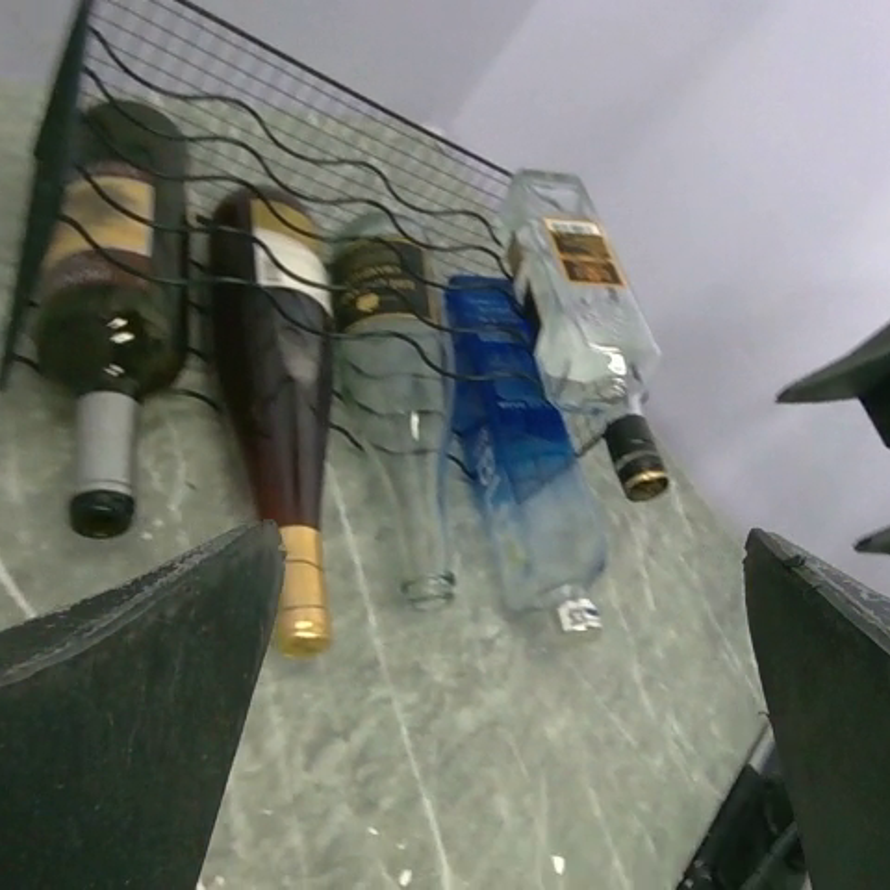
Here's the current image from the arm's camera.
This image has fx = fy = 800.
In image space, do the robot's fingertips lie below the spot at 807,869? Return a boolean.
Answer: False.
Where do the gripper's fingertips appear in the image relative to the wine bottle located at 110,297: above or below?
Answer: In the image, the gripper's fingertips are below the wine bottle located at 110,297.
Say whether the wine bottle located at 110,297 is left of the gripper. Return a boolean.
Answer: True
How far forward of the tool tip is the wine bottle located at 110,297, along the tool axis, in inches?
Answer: About 9 in, forward only.
